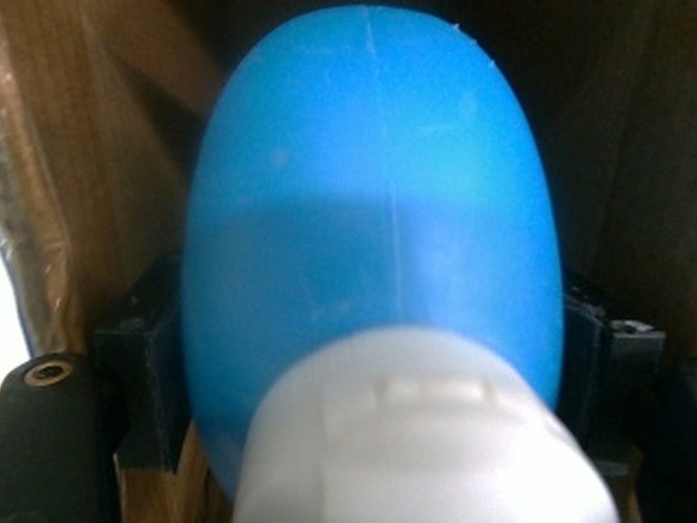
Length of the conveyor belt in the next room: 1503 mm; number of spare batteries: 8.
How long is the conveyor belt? 1503 mm
From this vantage point, how far off is the blue bottle at pixel <373, 229>, in cm? Estimated at 6.8 centimeters.
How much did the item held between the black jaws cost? I can't tell its price from the photo.
What is the depth value of the surface at <264, 166>, in cm? 7.0 centimeters from the camera.
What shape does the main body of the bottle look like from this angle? A rounded oval
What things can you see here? A blue bottle with a white cap, black gripper parts on both sides, brown box-like or wooden surfaces, and some shiny clear wrapping at the left.
Say the depth of the surface at <310, 208>. [cm] About 6.8 centimeters.
